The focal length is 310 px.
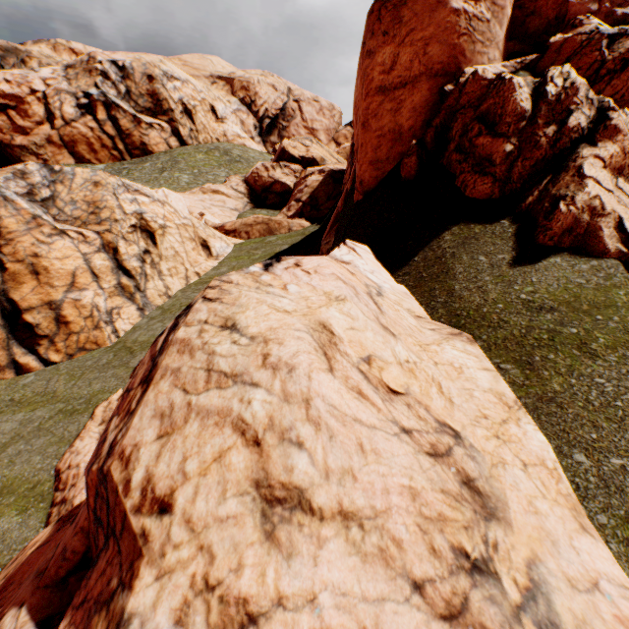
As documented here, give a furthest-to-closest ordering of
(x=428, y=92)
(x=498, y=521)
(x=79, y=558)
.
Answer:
(x=428, y=92) > (x=79, y=558) > (x=498, y=521)

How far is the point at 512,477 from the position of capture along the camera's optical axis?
2709mm

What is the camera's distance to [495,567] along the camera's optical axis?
7.12 feet

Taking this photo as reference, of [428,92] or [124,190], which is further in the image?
[124,190]

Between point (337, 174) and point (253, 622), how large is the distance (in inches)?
1199

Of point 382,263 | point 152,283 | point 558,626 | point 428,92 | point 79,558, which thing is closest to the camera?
point 558,626

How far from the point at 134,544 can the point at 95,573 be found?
1.75 feet

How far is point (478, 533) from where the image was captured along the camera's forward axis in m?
2.34

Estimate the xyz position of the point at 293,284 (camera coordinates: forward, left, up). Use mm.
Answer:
(3645, 245, 347)

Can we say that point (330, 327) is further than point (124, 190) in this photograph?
No

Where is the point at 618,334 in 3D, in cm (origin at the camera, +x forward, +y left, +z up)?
(375, -363, -24)

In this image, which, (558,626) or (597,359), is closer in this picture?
(558,626)

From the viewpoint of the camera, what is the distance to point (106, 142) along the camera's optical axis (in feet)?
151

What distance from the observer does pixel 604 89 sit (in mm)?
6699

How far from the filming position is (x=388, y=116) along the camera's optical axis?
842cm

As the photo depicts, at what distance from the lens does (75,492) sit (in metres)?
7.05

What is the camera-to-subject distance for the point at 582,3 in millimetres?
7508

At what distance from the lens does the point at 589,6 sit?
24.6ft

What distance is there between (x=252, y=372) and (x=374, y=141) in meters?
8.64

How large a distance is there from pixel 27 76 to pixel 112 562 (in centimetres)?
6420

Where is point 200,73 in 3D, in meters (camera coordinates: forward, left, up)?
(67.06, 24.41, 51.45)

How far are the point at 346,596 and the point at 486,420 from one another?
208 centimetres

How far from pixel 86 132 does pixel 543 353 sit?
6012 cm
